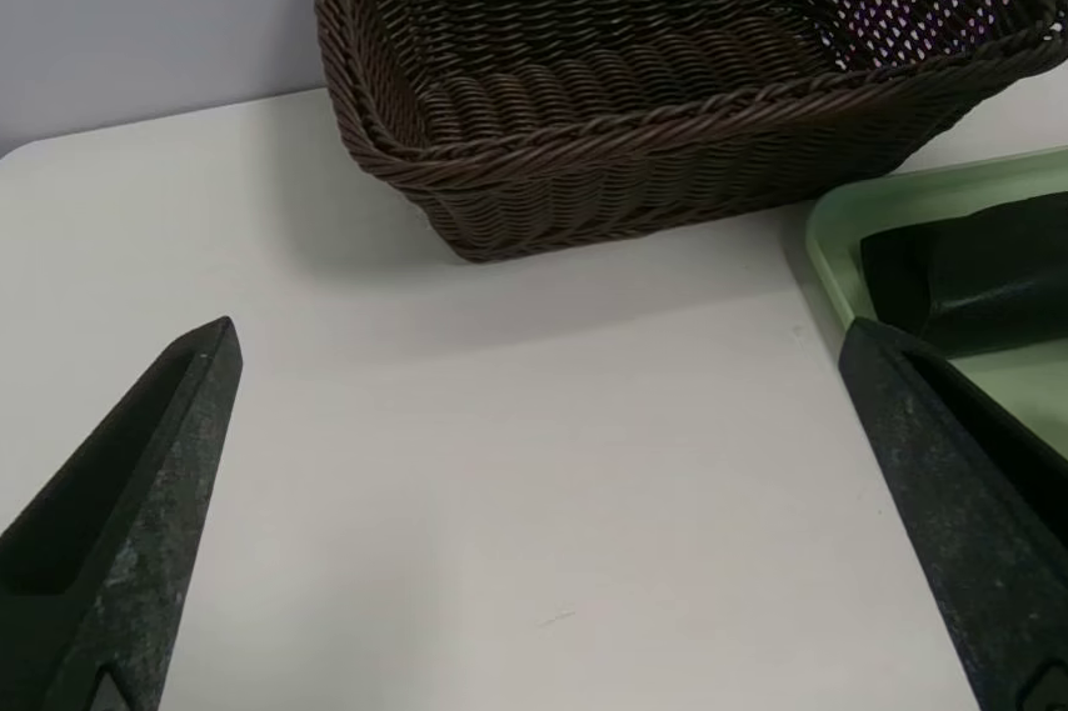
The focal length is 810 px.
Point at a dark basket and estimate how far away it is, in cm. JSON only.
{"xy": [610, 78], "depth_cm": 45.0}
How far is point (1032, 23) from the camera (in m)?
0.32
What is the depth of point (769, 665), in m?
0.29
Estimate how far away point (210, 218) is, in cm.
43.9
